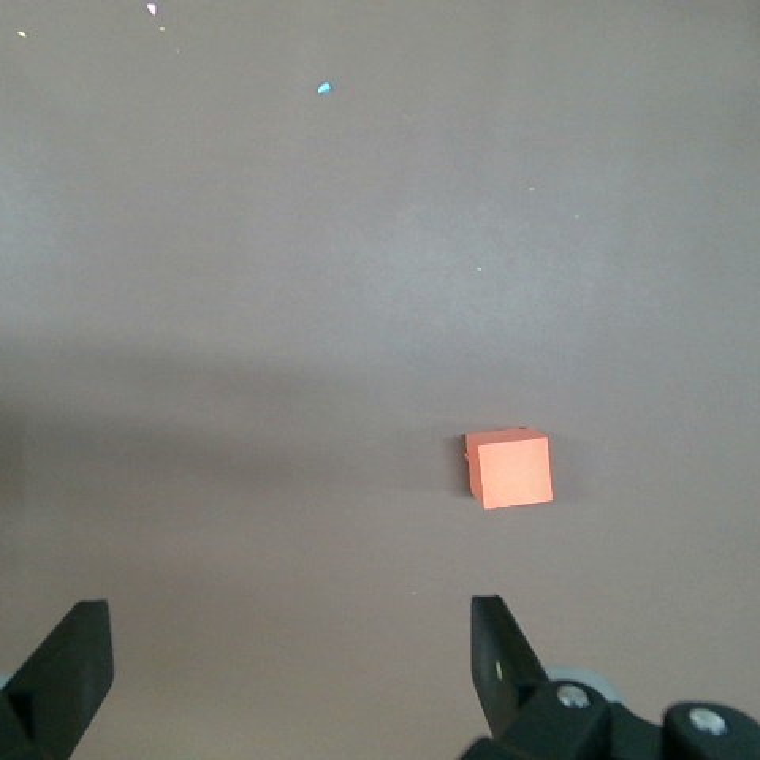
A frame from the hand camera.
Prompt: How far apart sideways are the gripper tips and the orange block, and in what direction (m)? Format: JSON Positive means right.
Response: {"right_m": 0.169}

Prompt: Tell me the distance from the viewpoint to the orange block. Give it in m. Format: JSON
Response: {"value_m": 0.533}

